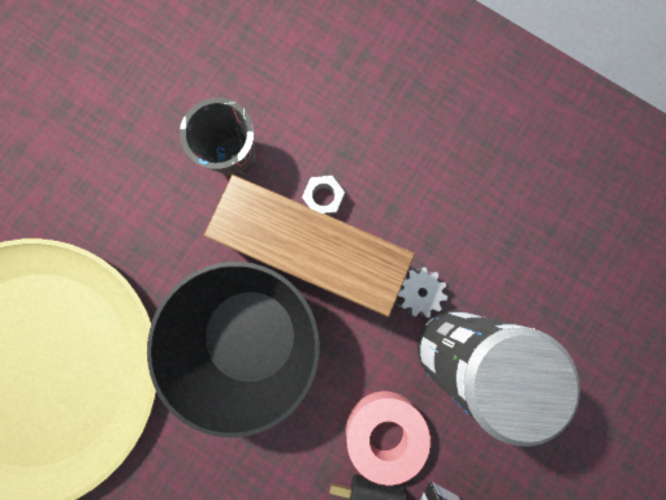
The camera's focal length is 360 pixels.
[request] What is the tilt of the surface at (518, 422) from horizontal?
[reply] about 0°
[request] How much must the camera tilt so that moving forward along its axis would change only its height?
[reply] about 5°
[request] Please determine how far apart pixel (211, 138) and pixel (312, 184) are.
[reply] about 3.8 in
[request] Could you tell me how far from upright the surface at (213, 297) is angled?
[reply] about 29°
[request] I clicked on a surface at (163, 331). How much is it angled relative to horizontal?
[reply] about 77°
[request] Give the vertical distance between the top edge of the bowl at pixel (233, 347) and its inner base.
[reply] about 2.1 in
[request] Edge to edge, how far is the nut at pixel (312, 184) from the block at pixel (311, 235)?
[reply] about 0.2 in
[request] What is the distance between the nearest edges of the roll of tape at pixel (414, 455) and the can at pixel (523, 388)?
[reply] about 1.1 in
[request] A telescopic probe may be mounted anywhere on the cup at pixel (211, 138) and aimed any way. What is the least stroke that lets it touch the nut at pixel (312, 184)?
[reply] about 2.1 in
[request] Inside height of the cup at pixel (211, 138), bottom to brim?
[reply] about 1.9 in
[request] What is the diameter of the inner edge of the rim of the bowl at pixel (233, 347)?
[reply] about 4.7 in
